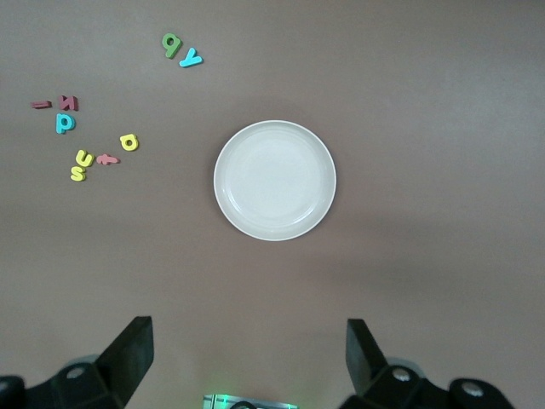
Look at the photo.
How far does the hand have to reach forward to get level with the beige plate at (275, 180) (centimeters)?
Around 39.9 centimeters to go.
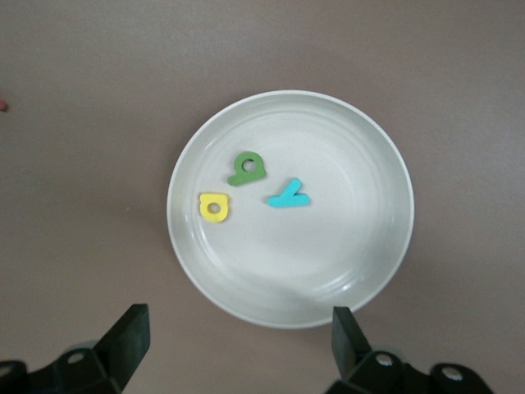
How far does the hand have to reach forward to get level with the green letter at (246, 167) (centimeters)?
Around 11.4 centimeters to go.
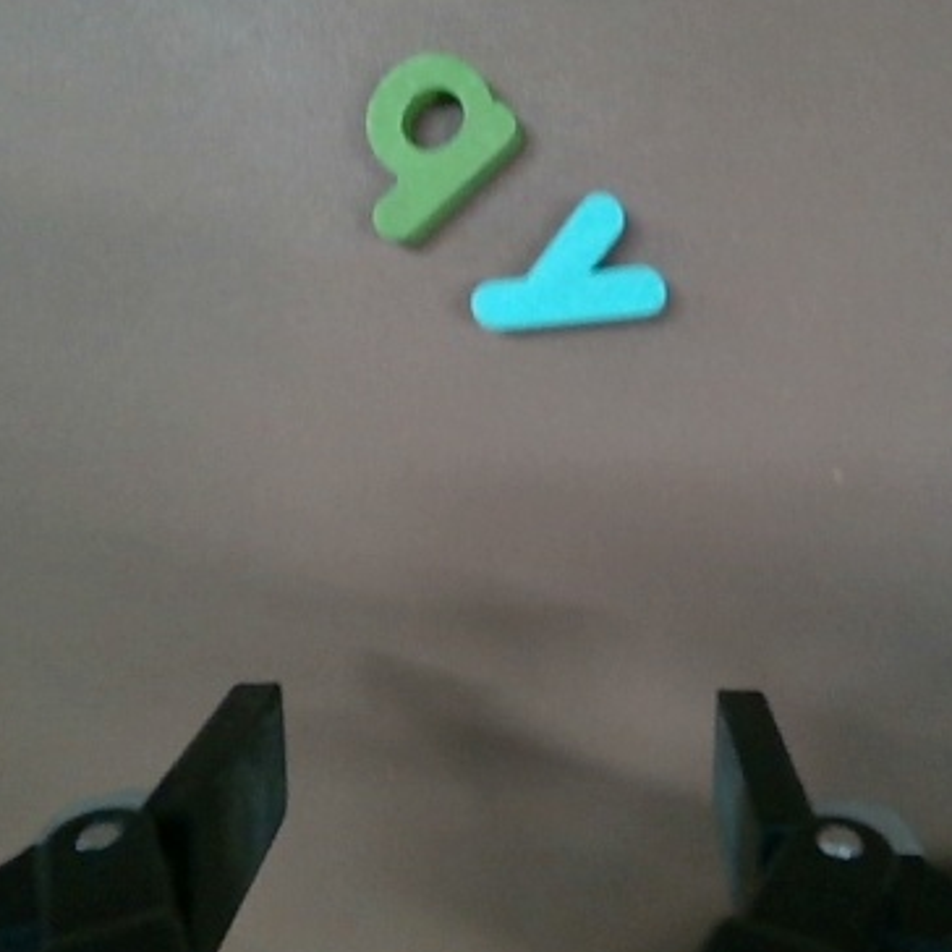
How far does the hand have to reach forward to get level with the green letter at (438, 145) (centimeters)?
Around 3.9 centimeters to go.
